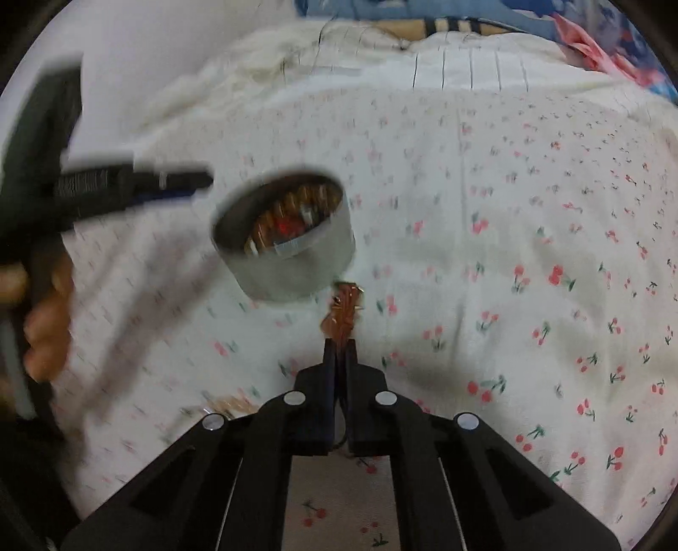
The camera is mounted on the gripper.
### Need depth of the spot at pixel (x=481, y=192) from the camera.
Along the camera's viewing axis, the spot at pixel (x=481, y=192) is 17.0 cm out.

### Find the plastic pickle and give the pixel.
This photo doesn't show any plastic pickle.

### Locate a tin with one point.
(x=293, y=263)

